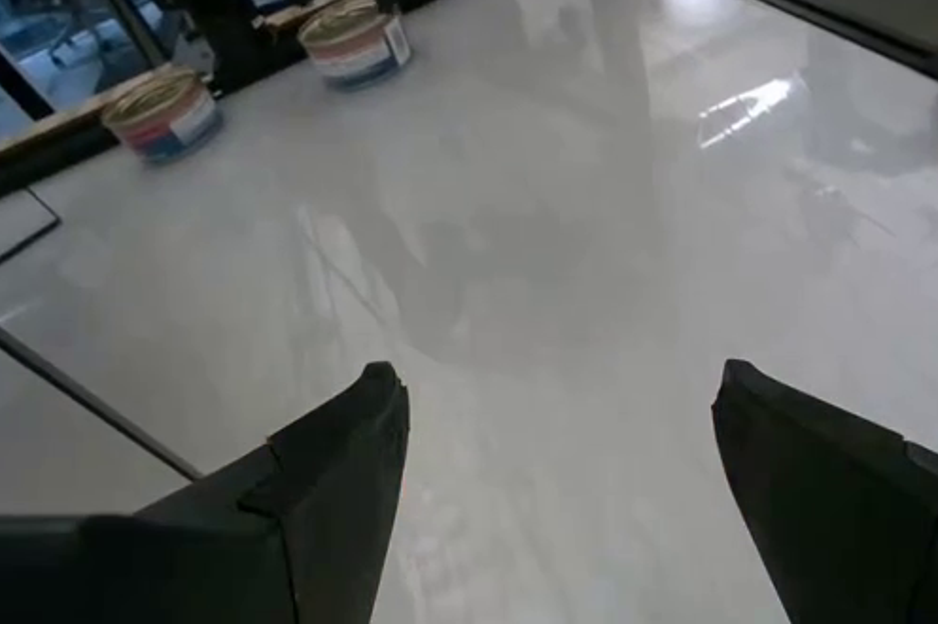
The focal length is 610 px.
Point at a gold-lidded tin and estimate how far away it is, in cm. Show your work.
Location: (352, 36)
Edge pixels: (315, 62), (400, 19)
Size in pixels = √((400 − 315)² + (62 − 19)²) = 95 px
True size ≈ 7.4 cm
Depth = focal length × true size / size in pixels = 610 × 7.4 / 95 = 47.5 cm
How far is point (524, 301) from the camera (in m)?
0.281
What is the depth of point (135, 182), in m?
0.497
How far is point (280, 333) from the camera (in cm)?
31.6
